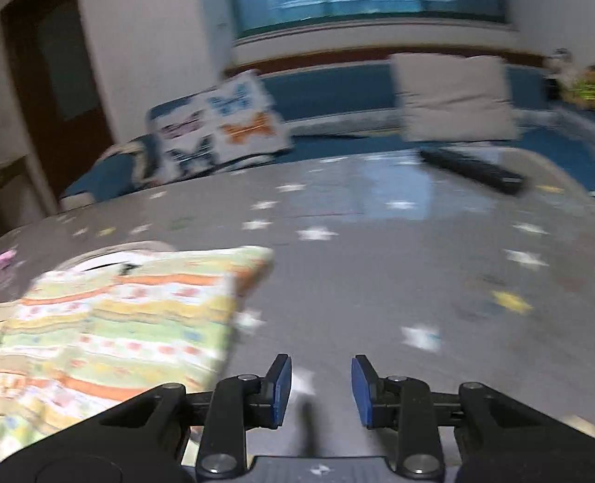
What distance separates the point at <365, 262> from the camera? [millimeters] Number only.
274
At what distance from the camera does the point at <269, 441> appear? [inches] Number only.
6.2
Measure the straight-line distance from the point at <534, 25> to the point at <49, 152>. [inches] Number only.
144.2
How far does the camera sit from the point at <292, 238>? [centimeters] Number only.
32.6
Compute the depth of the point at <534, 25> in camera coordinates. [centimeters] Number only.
156.6
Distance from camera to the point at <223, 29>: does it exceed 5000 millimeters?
No.
